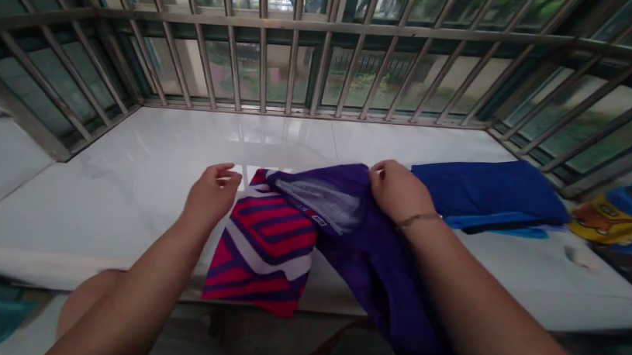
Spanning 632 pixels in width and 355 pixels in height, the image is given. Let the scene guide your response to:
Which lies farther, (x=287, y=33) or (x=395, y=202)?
(x=287, y=33)

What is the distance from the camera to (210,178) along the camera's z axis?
0.408 metres

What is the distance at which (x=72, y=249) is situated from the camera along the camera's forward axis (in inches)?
24.50

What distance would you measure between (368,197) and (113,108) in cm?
93.0

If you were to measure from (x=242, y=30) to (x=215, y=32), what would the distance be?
12.7 centimetres

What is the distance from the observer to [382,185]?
1.460 ft

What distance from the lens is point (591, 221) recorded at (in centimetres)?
66.8

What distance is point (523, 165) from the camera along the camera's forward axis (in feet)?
1.975

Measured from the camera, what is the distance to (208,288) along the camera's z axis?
1.331 ft

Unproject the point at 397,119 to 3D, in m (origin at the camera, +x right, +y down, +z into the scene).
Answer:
(0.331, -0.313, 0.982)

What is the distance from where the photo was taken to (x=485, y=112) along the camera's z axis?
1.036 m

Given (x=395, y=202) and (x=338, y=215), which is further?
(x=338, y=215)

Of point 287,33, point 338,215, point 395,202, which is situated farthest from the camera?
point 287,33

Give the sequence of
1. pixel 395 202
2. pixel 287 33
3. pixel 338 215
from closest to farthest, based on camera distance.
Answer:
pixel 395 202 → pixel 338 215 → pixel 287 33

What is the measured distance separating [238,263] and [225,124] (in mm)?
774

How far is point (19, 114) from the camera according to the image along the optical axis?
0.466 meters

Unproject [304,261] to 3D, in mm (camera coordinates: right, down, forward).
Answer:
(-21, 165, 422)

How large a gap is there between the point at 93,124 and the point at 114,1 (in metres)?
0.509

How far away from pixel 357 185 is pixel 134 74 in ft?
3.110

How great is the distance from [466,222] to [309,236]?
0.391 meters

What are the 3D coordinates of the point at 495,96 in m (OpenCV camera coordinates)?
(0.707, -0.427, 0.972)

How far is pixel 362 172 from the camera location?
49.8 cm
